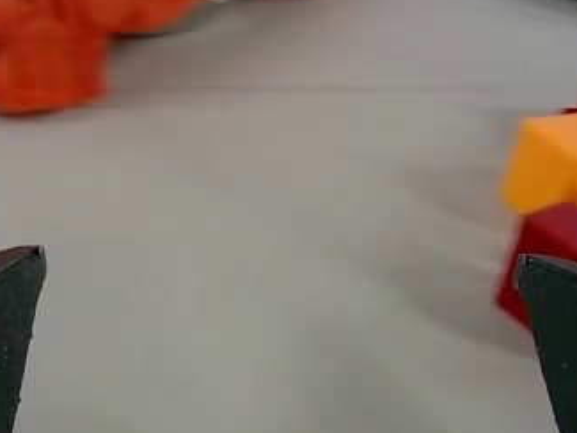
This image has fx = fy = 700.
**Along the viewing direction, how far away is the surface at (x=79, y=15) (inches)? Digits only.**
11.5

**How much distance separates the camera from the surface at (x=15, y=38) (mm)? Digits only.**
283

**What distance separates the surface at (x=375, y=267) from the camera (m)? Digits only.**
0.215

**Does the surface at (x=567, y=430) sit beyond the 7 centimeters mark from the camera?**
yes

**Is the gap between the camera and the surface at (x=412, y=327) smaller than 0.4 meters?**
yes

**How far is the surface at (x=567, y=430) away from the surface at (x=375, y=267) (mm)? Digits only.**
126

